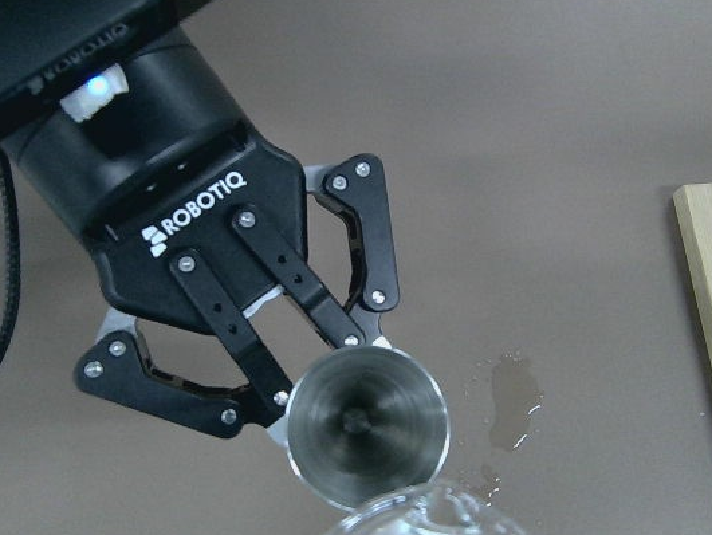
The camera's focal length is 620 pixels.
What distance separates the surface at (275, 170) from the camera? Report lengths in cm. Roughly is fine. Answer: about 23 centimeters
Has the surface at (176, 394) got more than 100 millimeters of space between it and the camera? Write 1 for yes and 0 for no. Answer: 1
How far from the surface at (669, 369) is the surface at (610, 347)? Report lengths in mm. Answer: about 40 millimeters
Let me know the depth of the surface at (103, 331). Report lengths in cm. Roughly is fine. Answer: about 22 centimeters
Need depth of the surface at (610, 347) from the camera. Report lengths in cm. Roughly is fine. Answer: about 41 centimeters
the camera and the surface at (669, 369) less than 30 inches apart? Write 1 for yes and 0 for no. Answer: 1
